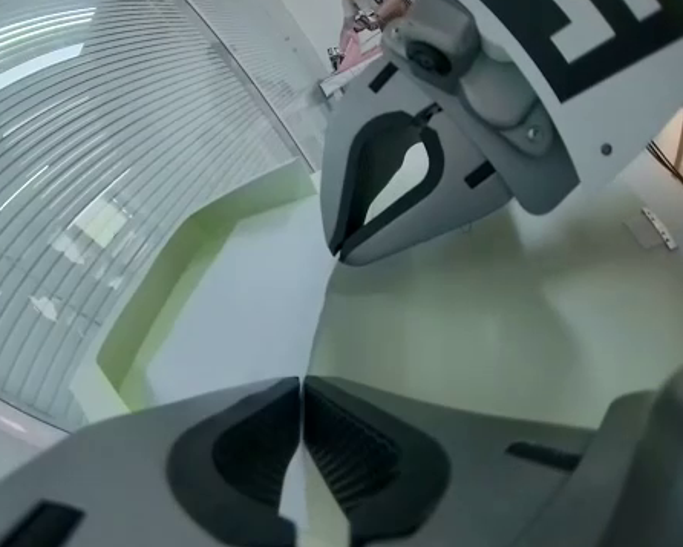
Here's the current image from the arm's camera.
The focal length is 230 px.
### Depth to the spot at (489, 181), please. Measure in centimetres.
Approximately 9.2 centimetres.

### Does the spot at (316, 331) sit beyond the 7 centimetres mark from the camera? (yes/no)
Yes

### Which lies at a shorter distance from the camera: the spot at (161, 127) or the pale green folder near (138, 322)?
Going with the pale green folder near (138, 322).

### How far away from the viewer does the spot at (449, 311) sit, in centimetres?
15.3 centimetres.

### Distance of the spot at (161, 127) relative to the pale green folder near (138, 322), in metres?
The distance is about 0.400 metres.

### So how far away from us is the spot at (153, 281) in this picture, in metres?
About 0.233 metres from the camera.

